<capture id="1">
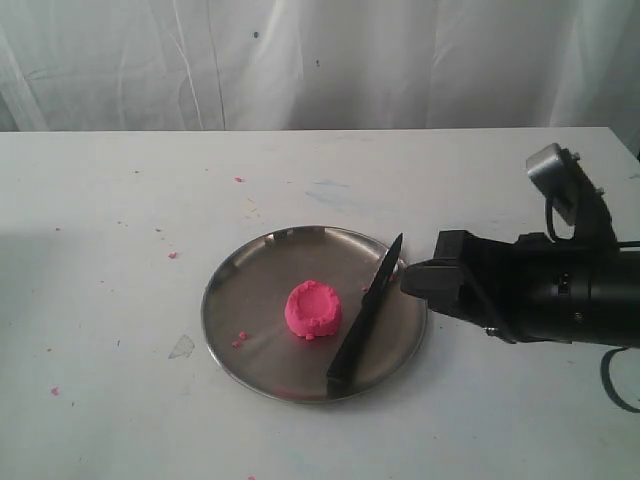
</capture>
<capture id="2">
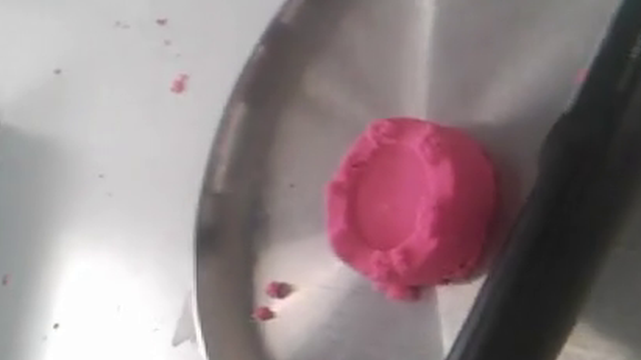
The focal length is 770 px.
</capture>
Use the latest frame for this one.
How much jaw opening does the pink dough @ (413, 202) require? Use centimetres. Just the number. 7.0
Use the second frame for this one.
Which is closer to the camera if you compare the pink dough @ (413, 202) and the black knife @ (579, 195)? black knife
